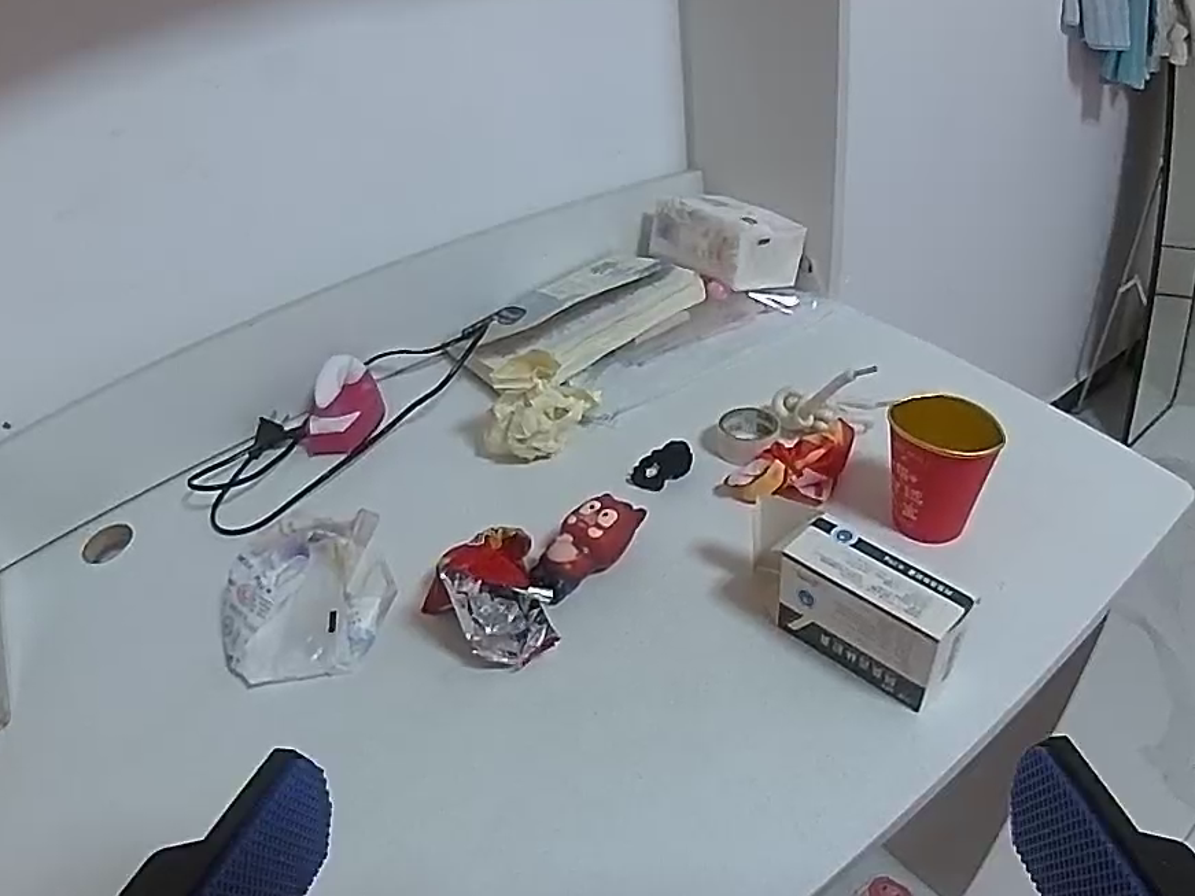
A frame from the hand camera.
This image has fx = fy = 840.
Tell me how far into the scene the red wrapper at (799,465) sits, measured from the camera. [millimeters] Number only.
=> 556
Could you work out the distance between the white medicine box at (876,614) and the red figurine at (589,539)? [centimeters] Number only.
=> 17.9
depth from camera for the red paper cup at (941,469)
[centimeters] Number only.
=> 48.7
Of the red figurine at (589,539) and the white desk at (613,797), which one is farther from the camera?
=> red figurine
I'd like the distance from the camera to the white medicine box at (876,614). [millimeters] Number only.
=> 416
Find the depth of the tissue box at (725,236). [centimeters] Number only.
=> 72.9
